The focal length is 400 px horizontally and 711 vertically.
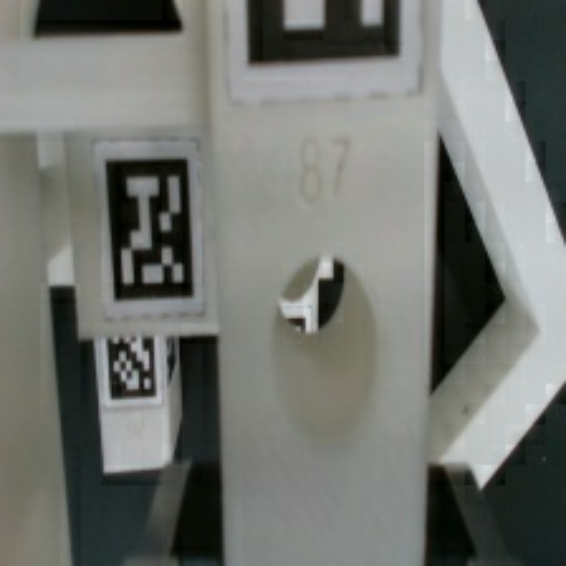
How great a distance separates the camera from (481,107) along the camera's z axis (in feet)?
0.544

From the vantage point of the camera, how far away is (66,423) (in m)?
0.213

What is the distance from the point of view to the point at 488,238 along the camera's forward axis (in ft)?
0.637

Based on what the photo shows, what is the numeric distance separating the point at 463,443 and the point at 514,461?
0.186ft

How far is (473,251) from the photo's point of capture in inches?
8.03

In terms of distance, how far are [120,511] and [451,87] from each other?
206 millimetres

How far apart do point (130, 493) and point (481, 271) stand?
198mm

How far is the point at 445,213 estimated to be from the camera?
201 mm

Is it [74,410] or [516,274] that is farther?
[74,410]

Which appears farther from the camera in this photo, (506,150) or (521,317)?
(521,317)

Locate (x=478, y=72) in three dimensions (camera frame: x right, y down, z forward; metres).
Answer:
(0.078, -0.048, 0.164)

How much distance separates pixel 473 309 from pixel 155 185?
0.170 meters

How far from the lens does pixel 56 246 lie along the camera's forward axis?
127 mm

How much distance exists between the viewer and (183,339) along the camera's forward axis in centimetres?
20.8

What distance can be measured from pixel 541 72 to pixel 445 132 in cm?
5.3

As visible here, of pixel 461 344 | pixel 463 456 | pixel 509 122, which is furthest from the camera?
pixel 461 344

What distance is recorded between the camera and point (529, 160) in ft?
0.555

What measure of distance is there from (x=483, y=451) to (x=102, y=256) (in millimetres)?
170

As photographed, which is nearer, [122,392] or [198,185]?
[198,185]

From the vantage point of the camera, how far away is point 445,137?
0.191 metres

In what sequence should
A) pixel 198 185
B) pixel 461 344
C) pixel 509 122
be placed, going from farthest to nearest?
pixel 461 344 > pixel 509 122 > pixel 198 185

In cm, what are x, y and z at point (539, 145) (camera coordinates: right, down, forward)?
(12.5, -3.7, 19.9)

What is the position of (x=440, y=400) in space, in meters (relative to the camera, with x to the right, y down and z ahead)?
(0.079, 0.035, 0.206)
